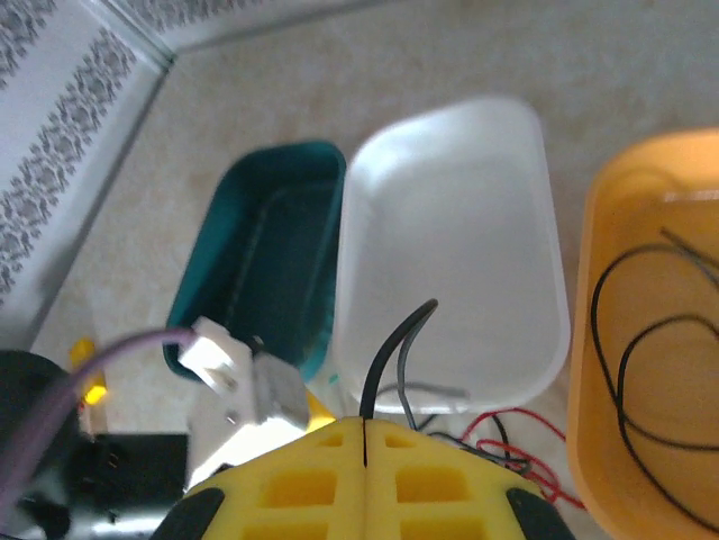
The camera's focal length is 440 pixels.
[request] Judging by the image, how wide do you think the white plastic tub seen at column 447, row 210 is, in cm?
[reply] 16.5 cm
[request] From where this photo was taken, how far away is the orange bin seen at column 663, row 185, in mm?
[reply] 305 mm
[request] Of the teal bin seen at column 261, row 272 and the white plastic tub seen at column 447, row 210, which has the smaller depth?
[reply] the white plastic tub
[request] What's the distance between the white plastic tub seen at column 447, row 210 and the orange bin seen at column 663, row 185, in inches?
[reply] 6.5 in
